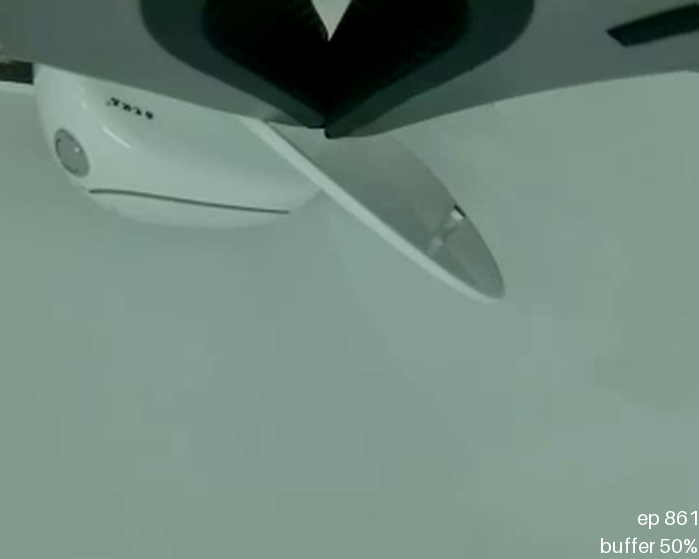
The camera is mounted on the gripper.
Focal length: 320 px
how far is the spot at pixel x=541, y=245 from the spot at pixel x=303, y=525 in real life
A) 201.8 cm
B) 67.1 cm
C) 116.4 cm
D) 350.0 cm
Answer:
B)
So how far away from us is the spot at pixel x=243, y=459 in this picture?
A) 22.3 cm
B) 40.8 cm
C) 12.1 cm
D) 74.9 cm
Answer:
B)
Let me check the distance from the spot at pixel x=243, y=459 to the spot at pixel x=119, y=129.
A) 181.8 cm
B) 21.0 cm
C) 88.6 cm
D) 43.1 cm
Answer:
D)
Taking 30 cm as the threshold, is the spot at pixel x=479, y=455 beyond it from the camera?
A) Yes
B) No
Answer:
A)
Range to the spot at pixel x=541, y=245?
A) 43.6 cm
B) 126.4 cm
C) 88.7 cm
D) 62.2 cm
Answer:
D)
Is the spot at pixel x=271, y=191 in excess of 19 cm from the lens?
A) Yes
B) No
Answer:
A)
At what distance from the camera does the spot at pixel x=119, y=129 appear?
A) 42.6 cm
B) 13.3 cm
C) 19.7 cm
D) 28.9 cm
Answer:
C)
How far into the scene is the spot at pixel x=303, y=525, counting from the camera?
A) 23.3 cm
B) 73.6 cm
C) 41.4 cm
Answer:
C)
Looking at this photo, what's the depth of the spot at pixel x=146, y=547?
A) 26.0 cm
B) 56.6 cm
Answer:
A)
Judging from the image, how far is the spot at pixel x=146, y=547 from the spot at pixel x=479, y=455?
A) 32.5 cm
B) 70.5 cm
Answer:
B)
